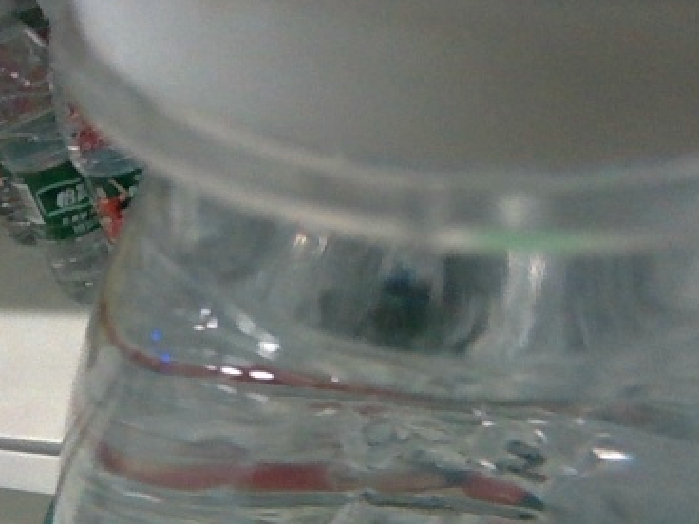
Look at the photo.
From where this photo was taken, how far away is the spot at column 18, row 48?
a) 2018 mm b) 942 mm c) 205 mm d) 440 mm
d)
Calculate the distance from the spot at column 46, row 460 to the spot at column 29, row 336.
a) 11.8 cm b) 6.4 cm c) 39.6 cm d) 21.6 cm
a)
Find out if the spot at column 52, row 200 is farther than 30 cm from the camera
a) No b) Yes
b)
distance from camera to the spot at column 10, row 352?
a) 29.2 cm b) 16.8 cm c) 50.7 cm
c)
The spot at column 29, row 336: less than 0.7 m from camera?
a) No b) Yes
b)
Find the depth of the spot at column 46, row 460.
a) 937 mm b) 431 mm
b)
